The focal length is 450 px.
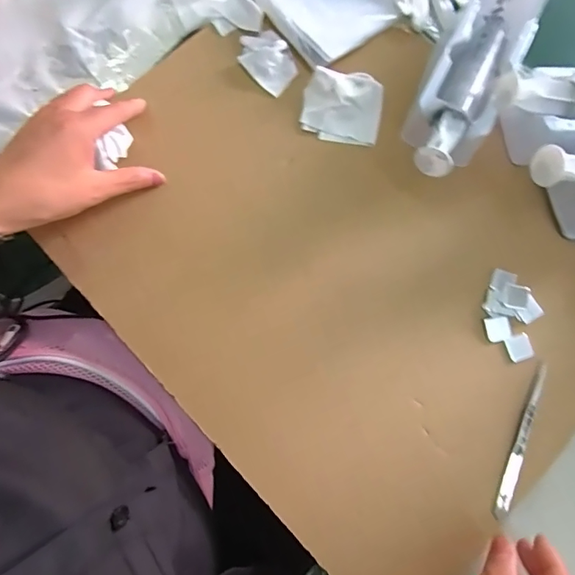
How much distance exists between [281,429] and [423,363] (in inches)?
5.41

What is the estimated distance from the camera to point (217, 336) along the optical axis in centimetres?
42.8

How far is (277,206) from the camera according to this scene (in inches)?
16.96

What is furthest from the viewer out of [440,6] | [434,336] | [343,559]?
[440,6]

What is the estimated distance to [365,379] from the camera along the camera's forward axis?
403mm

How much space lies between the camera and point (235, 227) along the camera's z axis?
43.0 cm

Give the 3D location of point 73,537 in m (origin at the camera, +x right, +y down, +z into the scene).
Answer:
(-0.096, 0.113, 0.214)

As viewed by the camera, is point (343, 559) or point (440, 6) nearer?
point (343, 559)

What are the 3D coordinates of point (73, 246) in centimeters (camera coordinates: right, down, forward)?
(-18.8, -3.6, 40.9)

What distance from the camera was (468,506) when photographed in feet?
1.165

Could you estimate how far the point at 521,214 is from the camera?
16.05 inches

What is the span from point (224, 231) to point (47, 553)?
11.15 inches

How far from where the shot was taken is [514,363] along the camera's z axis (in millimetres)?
384

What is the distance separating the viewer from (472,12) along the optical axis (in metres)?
0.406

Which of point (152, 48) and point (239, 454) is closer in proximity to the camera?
point (239, 454)

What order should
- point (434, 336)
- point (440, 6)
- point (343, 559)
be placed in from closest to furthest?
1. point (343, 559)
2. point (434, 336)
3. point (440, 6)

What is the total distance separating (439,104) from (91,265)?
0.330 meters

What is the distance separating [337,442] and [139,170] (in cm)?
29.3

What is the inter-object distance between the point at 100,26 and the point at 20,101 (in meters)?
0.110

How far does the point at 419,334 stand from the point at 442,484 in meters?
0.122

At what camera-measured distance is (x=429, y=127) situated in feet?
1.238

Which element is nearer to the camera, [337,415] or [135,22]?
[337,415]

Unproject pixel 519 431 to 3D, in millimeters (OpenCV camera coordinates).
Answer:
(192, 119, 370)
